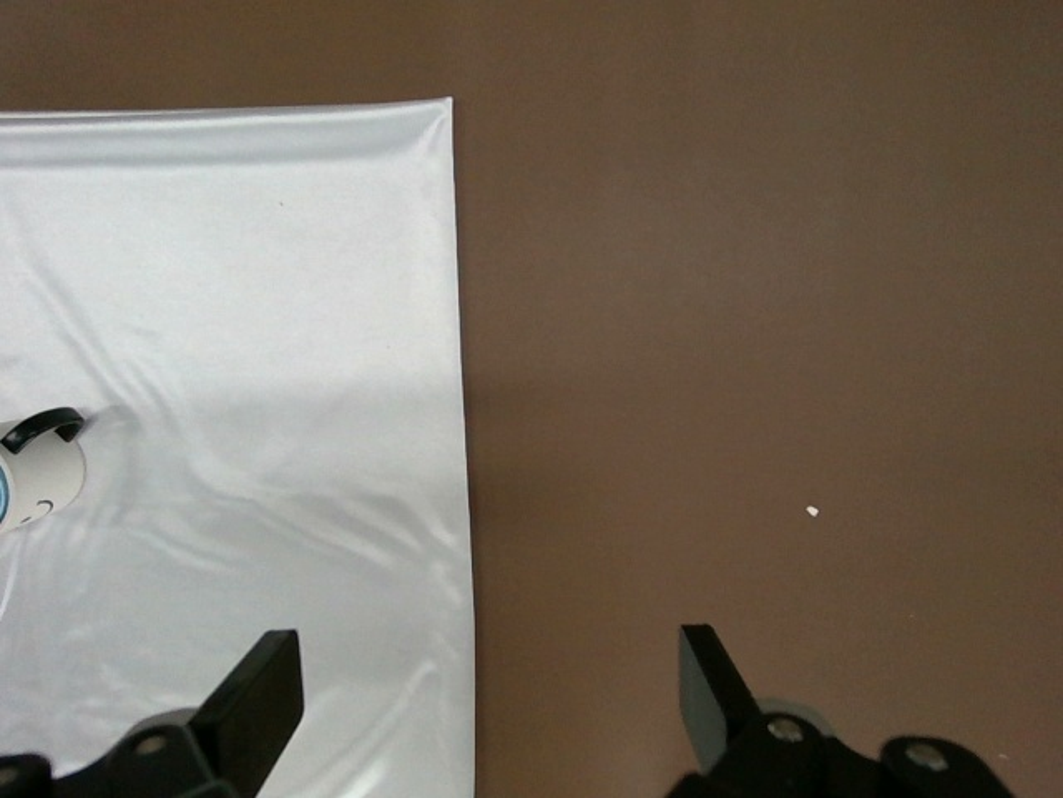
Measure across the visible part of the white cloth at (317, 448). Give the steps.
Real span ≈ 34.5 cm
Edges: (85, 448), (464, 448)
Apparent span = 464 - 85 = 379 px
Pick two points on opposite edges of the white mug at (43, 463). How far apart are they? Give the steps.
Real span ≈ 8.8 cm
Edges: (43, 413), (43, 516)
Apparent span = 516 - 413 = 103 px
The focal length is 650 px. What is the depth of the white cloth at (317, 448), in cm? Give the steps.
Depth = focal length · real span / apparent span = 650 · 34.5 / 379 = 59.2 cm
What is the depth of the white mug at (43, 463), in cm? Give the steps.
Depth = focal length · real span / apparent span = 650 · 8.8 / 103 = 55.5 cm
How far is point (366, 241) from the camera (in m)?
0.55
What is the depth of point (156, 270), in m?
0.55
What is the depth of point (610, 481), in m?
0.56
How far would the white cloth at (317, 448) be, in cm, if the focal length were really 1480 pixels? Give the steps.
Depth = focal length · real span / apparent span = 1480 · 34.5 / 379 = 134.7 cm
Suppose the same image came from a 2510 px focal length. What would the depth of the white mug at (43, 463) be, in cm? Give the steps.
Depth = focal length · real span / apparent span = 2510 · 8.8 / 103 = 214.4 cm
